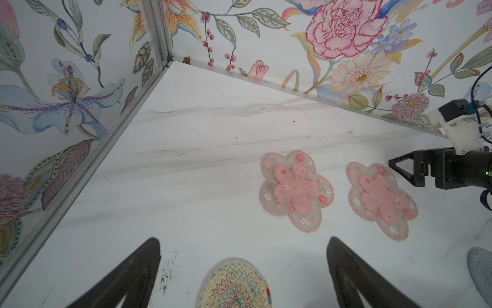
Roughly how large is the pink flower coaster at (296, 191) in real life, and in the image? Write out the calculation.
Actual span ≈ 14.5 cm
Opposite edges: (261, 168), (328, 205)
Span in the image = √((328 - 261)² + (205 - 168)²) = 77 px
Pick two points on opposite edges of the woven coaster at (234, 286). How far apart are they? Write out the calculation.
Actual span ≈ 9.1 cm
Opposite edges: (203, 283), (266, 283)
Span in the image = 266 - 203 = 63 px
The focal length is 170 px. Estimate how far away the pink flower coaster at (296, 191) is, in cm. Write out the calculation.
Depth = focal length × actual span / span in the image = 170 × 14.5 / 77 = 32.0 cm
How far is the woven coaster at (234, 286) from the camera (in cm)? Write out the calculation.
Depth = focal length × actual span / span in the image = 170 × 9.1 / 63 = 24.6 cm
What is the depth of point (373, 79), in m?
0.467
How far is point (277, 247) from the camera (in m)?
0.284
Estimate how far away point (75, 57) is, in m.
0.290
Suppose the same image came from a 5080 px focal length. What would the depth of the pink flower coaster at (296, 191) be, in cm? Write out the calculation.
Depth = focal length × actual span / span in the image = 5080 × 14.5 / 77 = 956.6 cm
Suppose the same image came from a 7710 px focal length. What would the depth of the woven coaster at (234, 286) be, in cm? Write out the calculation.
Depth = focal length × actual span / span in the image = 7710 × 9.1 / 63 = 1113.7 cm
